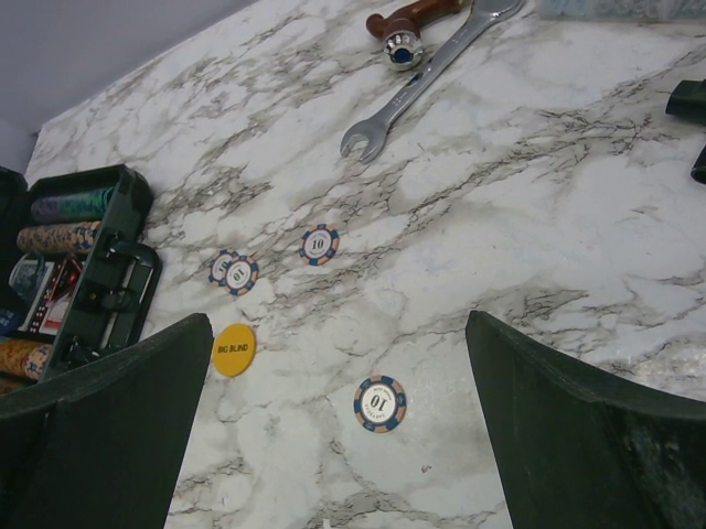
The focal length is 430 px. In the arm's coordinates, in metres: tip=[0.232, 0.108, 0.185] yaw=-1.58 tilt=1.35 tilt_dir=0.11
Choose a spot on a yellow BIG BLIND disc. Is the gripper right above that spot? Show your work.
Yellow BIG BLIND disc: pixel (233, 349)
Going straight down, the gripper lands at: (466, 396)
Error right in the image ≈ -0.205 m
Error up in the image ≈ 0.056 m
Image right, in the arm's axes = (cos(yaw), sin(yaw)) = (cos(-1.58), sin(-1.58)) = (-0.009, -1.000)
Image up, in the arm's axes = (-sin(yaw), cos(yaw)) = (1.000, -0.009)
Move = error right × image right + error up × image up = -0.205 × (-0.009, -1.000) + 0.056 × (1.000, -0.009) = (0.058, 0.204) m
Target = tip + move = (0.232, 0.108) + (0.058, 0.204) = (0.290, 0.312) m
Distance to move = √(0.058² + 0.204²) = 0.212 m
Lined up (within 0.02 m)? 0.212 ≥ 0.02, so no
